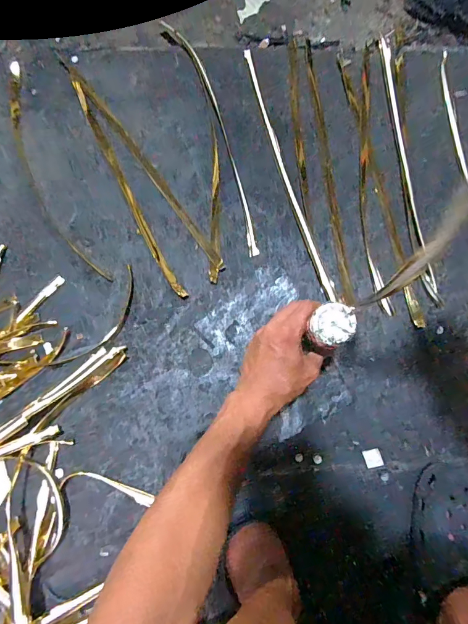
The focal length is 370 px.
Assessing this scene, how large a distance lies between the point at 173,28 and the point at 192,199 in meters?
0.320

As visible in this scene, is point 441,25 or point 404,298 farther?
point 441,25

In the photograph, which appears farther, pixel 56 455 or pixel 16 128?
pixel 16 128

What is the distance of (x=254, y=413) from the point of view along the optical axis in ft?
1.197

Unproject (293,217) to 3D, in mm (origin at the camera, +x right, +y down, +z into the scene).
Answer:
(94, -150, 583)

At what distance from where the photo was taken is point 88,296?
1.847 ft

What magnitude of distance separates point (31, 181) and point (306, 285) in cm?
47.4

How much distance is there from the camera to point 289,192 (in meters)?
0.590

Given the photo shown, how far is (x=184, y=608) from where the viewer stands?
0.265m

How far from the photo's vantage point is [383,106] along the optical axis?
59.6 centimetres

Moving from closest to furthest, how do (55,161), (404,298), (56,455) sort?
(56,455)
(404,298)
(55,161)

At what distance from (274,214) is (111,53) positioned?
0.399 meters

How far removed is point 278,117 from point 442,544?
0.653m

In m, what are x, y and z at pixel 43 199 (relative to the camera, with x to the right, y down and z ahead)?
(-0.306, -0.181, 0.591)

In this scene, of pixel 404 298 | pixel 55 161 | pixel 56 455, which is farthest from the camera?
pixel 55 161

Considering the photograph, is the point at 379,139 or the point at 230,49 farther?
the point at 230,49

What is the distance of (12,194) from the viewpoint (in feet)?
1.951

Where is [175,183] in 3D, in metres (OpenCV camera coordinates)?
(-0.096, -0.210, 0.601)

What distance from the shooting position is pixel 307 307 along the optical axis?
0.412m

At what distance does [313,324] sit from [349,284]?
7.84 inches

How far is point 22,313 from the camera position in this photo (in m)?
0.548

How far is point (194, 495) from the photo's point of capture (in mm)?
315

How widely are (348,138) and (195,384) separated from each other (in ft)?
1.507
